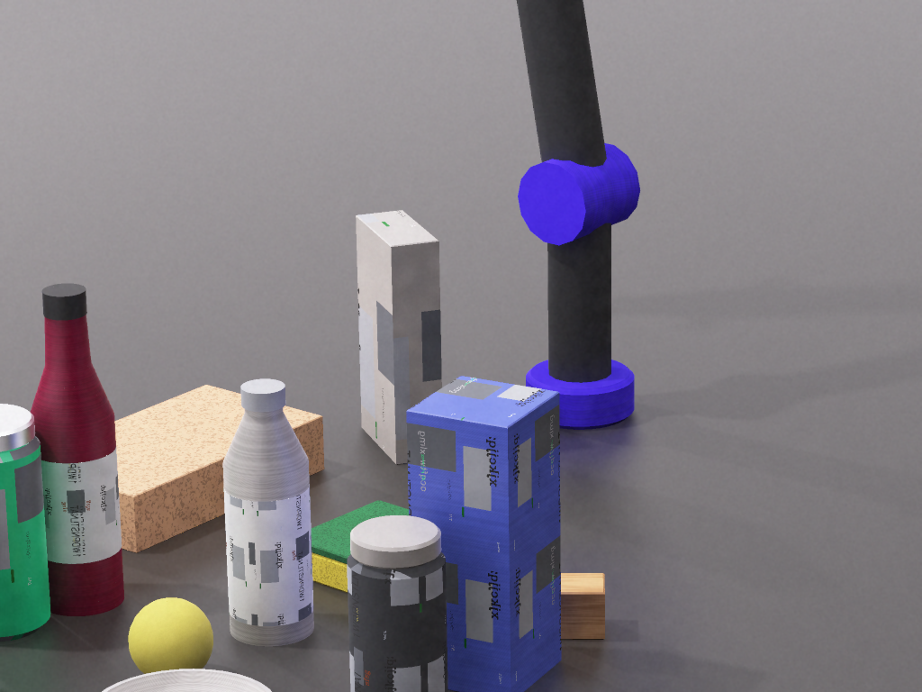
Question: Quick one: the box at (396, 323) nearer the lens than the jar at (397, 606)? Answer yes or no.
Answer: No.

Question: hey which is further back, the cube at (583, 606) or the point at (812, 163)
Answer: point at (812, 163)

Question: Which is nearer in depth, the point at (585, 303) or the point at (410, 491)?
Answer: point at (410, 491)

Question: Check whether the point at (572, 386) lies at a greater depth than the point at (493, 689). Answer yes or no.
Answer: Yes.

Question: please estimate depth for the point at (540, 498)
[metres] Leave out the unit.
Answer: 2.12

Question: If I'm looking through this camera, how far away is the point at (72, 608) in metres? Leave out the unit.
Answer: 2.27

